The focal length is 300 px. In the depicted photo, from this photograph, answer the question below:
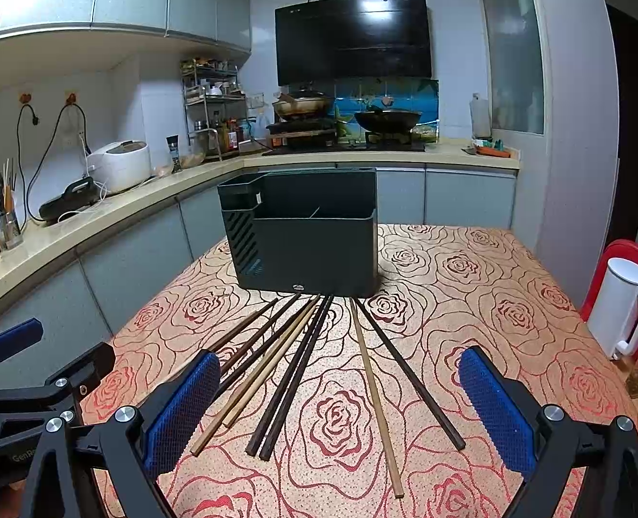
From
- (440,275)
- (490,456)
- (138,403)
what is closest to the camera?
(490,456)

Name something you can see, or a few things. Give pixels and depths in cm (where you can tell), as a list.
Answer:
- white kettle (624, 310)
- utensil holder (308, 242): 38.5 cm
- chopsticks (293, 367): 29.0 cm

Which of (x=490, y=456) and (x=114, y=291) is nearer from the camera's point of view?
(x=490, y=456)

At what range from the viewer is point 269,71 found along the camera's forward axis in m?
1.574

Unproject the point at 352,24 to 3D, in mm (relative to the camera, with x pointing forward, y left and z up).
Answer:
(1224, -149, 1262)

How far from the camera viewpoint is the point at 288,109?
1.307 meters

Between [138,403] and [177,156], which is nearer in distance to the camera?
[138,403]

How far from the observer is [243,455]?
7.98 inches

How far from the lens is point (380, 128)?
1.250 meters

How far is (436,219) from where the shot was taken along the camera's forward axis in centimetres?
116.1

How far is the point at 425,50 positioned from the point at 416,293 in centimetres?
144.6

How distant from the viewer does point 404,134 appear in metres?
1.317

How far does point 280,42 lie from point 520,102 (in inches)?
50.85

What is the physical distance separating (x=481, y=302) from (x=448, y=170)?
2.821 ft

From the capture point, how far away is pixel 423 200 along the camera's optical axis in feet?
3.754

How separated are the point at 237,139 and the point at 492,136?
4.618ft

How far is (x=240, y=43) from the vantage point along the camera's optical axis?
1412 mm

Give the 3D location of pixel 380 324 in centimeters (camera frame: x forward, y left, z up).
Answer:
(34.6, -7.3, -7.8)
